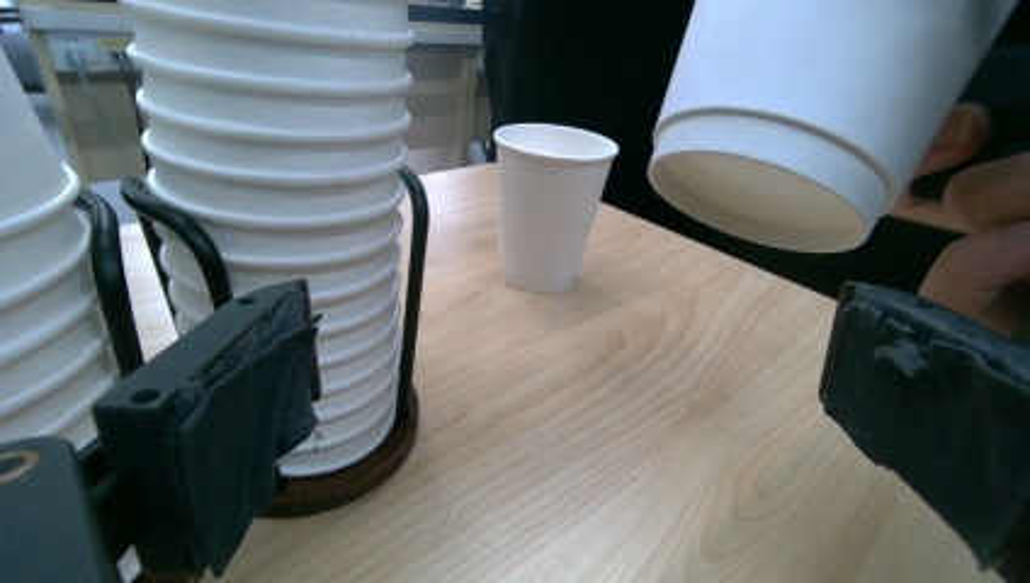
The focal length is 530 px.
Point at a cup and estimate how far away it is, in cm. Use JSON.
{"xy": [542, 173], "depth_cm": 34.9}
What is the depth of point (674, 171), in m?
0.143
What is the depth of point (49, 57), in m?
1.178
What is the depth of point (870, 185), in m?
0.120
